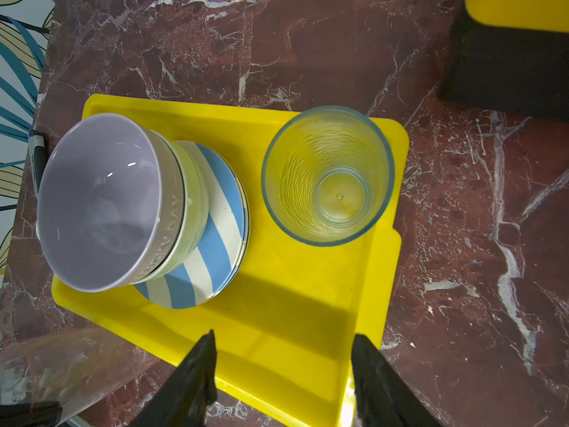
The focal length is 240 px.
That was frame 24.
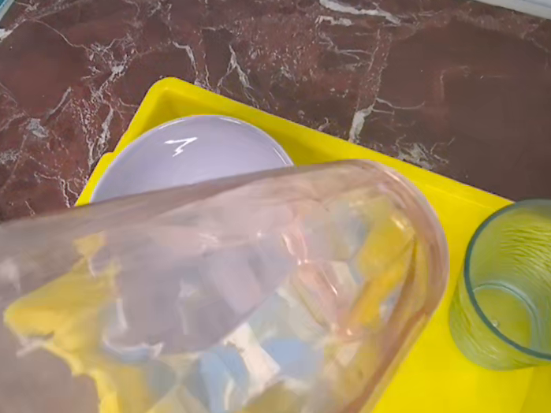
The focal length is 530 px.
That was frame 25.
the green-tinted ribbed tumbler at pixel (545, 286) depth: 15.5 inches
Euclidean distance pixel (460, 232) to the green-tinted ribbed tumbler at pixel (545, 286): 2.6 inches
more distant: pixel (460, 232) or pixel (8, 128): pixel (8, 128)
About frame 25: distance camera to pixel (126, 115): 22.1 inches
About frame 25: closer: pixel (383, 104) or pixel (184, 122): pixel (184, 122)
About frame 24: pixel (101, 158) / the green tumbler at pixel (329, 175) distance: 9.9 inches
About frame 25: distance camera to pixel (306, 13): 22.4 inches
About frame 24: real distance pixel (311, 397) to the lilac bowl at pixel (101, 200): 11.5 inches
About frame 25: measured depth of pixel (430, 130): 19.7 inches
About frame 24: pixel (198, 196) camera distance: 9.6 inches
